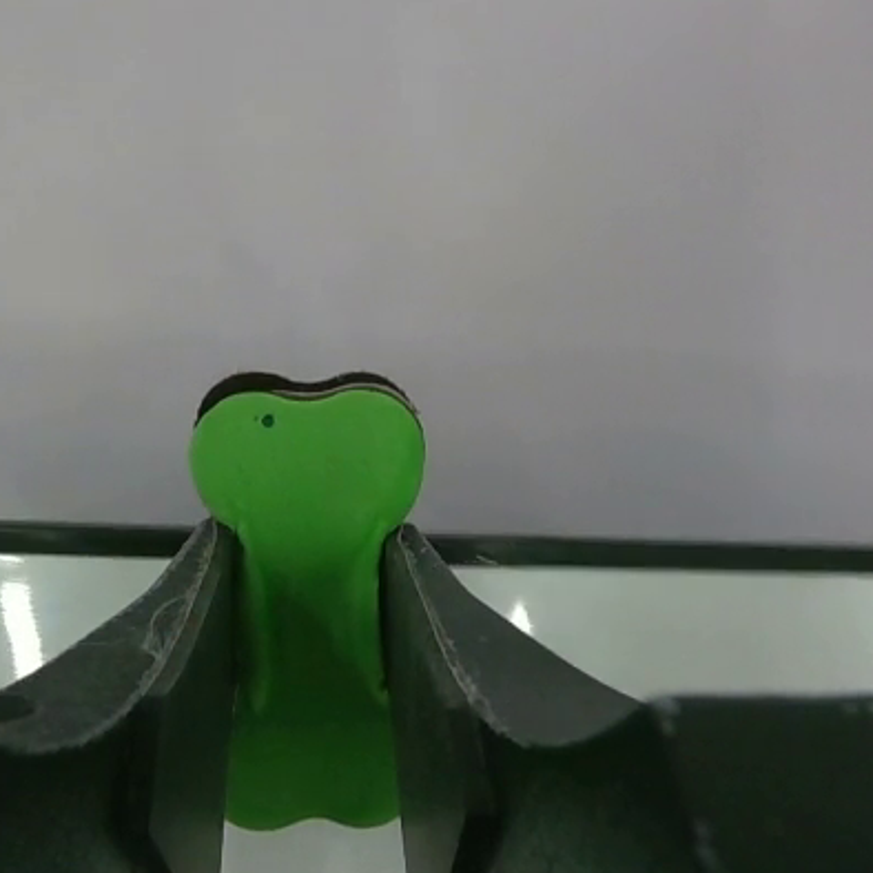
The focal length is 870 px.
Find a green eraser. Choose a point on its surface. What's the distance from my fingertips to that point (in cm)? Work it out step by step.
Where the fingertips would meet: at (310, 542), depth ≈ 14.9 cm
Green eraser: at (302, 475), depth ≈ 13.3 cm
Ahead = object depth − fingertip depth = 13.3 − 14.9 = -1.6 cm
Right of the fingertips ≈ -0.1 cm
Down from the fingertips ≈ -1.2 cm
Straight-line distance = √(ahead² + right² + down²) = √((-1.6)² + (-0.1)² + (-1.2)²) = 2.0 cm
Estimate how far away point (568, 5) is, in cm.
16.8
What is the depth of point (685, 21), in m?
0.17
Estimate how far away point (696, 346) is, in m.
0.22
